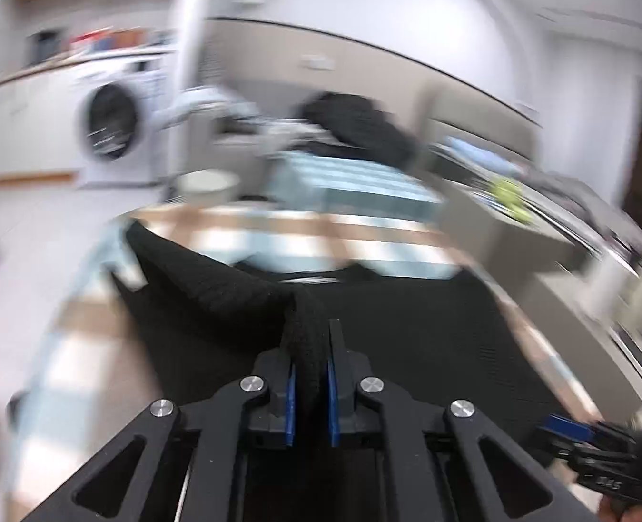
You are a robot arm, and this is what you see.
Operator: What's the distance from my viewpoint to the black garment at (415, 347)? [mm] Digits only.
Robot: 334
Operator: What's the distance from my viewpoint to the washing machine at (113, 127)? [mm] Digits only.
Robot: 1491
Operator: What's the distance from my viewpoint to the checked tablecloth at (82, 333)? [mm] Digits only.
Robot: 249
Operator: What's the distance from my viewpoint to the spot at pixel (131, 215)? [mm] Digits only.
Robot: 485
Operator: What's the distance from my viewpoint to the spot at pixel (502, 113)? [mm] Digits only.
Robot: 3091
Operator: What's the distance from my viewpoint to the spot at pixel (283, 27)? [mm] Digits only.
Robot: 2111
